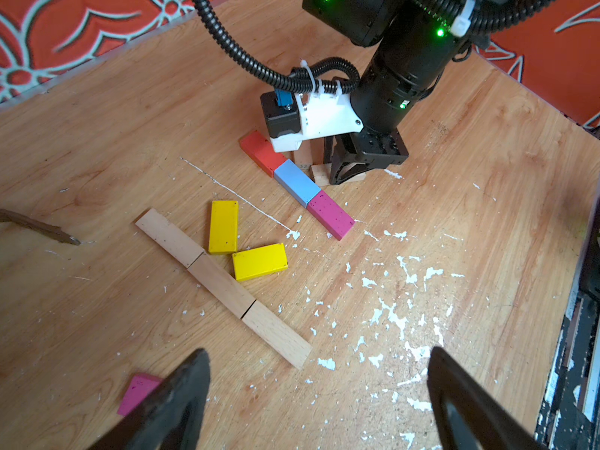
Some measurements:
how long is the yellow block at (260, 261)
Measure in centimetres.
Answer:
Probably 5.8 cm.
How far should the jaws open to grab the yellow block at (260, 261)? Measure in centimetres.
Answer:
Roughly 2.9 cm.
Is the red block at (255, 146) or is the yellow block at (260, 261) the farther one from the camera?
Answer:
The red block is the farther one.
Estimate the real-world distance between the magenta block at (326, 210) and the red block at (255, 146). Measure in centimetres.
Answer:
12.5 cm
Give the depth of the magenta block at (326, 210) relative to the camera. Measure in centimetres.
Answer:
Its depth is about 32.1 cm.
